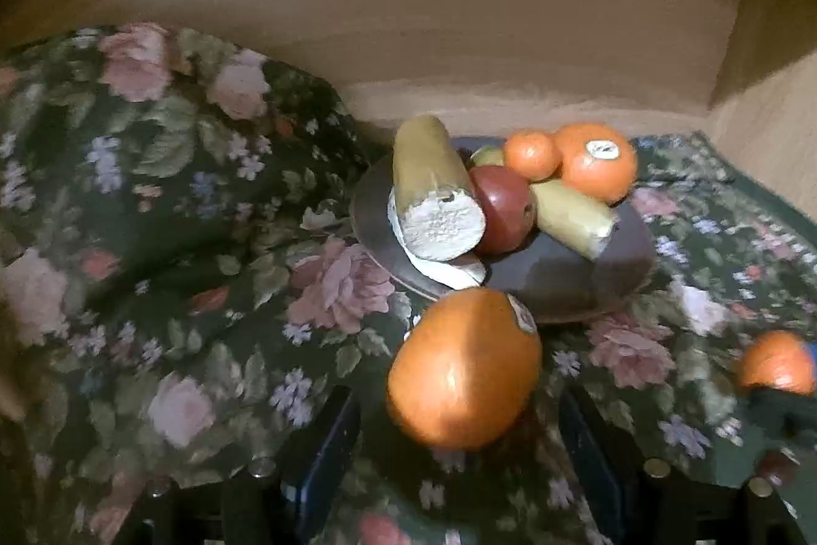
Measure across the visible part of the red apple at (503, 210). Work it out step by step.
True span ≈ 4.7 cm
Opposite edges: (501, 166), (506, 251)
Apparent span = √((506 − 501)² + (251 − 166)²) = 85 px
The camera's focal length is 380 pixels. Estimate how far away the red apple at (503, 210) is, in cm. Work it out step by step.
Depth = focal length × true span ÷ apparent span = 380 × 4.7 ÷ 85 = 21.0 cm
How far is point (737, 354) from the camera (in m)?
0.186
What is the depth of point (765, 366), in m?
0.108
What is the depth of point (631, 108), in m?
0.353
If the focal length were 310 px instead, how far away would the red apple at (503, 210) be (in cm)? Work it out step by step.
Depth = focal length × true span ÷ apparent span = 310 × 4.7 ÷ 85 = 17.1 cm
